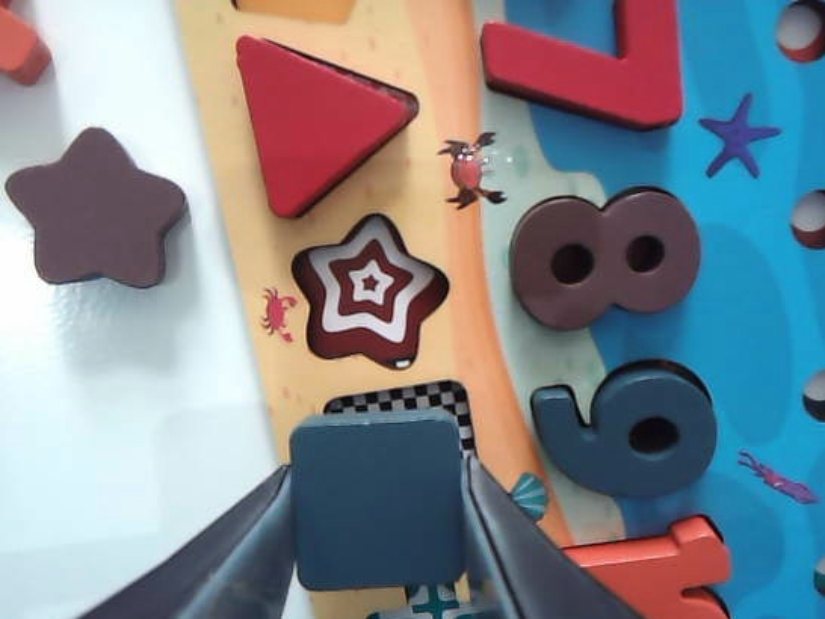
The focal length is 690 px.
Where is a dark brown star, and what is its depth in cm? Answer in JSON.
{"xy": [100, 215], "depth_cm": 14.9}
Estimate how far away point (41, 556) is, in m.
0.17
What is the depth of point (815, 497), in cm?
16.6
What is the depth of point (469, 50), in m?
0.15
